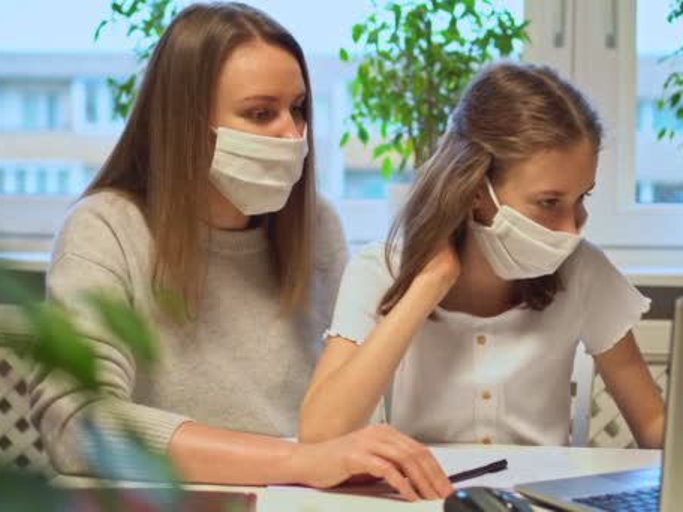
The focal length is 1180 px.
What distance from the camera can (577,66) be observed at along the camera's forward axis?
252 cm

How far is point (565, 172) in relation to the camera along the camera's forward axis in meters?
1.59

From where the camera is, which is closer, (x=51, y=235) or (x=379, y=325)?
(x=379, y=325)

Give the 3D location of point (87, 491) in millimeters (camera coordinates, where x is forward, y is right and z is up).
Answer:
(224, -48, -44)

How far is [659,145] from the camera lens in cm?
257

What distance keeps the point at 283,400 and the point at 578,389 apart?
1.47 feet

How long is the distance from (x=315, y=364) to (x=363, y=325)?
170 millimetres

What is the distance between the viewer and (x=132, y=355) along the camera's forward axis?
0.21 meters

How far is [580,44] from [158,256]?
4.19 feet

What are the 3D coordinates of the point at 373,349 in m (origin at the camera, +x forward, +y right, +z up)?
(1.56, 0.04, -0.12)

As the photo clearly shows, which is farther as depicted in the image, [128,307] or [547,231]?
[547,231]

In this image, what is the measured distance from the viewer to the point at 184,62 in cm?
163

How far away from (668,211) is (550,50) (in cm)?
43

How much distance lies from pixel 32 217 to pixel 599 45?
1.34 m

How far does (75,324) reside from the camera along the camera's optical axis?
0.66 ft

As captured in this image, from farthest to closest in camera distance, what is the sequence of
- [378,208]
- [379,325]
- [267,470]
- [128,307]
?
1. [378,208]
2. [379,325]
3. [267,470]
4. [128,307]

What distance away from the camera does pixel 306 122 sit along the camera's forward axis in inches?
68.6

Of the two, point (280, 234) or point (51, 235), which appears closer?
point (280, 234)

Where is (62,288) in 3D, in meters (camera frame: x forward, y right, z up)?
(1.47, -0.34, -0.04)

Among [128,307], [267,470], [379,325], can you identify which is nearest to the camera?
[128,307]

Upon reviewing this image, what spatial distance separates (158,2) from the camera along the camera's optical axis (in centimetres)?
246

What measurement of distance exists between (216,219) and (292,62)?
0.25 m

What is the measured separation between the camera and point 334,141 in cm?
269
